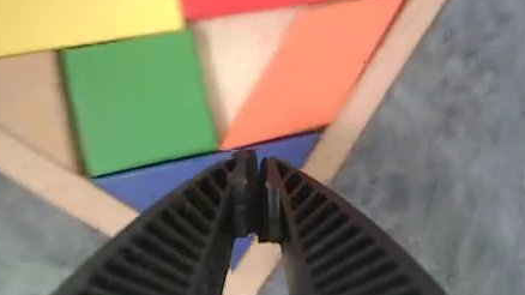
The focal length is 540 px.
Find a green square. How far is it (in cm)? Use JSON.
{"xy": [136, 89], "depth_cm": 15.3}
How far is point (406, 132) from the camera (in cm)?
18.1
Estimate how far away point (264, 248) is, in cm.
16.2
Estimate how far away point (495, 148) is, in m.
0.19
